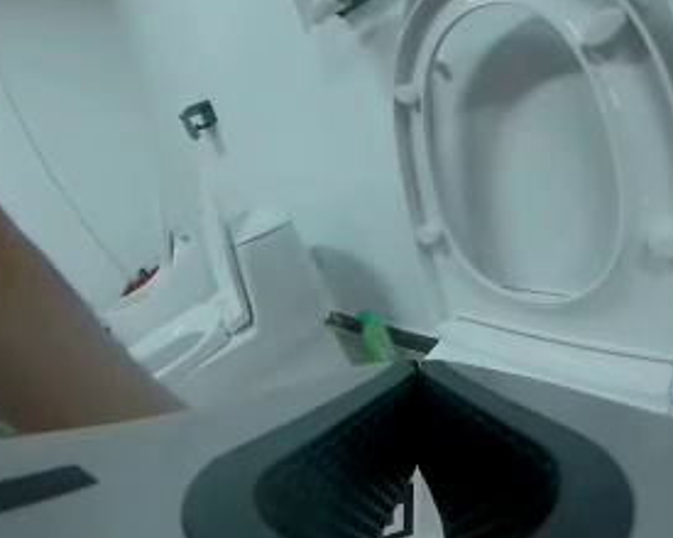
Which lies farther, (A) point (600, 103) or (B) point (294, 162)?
(B) point (294, 162)

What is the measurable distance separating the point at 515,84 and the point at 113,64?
8.758ft

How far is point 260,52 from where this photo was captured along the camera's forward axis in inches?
39.17

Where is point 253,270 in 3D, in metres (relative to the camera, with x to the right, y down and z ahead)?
(-0.205, 0.005, 0.951)

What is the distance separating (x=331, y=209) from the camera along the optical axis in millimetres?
1129

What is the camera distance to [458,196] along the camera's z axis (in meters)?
0.448

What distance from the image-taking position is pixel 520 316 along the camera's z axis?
41.8cm

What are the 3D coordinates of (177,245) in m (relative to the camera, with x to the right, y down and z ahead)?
(-0.743, -0.089, 1.757)

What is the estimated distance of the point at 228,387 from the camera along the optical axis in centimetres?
99.9

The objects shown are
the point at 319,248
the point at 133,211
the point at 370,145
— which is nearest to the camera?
the point at 370,145

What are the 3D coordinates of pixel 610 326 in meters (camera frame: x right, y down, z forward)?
(0.268, 0.072, 0.315)

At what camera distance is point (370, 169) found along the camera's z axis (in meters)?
0.894

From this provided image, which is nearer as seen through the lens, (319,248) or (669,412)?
(669,412)

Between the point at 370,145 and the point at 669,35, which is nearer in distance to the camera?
the point at 669,35

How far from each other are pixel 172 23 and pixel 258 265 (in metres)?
1.235

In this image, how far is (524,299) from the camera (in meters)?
0.378

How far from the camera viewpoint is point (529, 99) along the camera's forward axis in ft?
1.098

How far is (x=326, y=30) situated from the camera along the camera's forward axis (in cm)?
75.0

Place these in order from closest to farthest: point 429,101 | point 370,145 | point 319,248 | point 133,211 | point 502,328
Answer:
point 429,101
point 502,328
point 370,145
point 319,248
point 133,211

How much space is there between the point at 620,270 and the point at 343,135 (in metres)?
0.758

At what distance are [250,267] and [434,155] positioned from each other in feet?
2.054

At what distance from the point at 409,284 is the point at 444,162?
629 mm

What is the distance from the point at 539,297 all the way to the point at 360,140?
62.3 centimetres
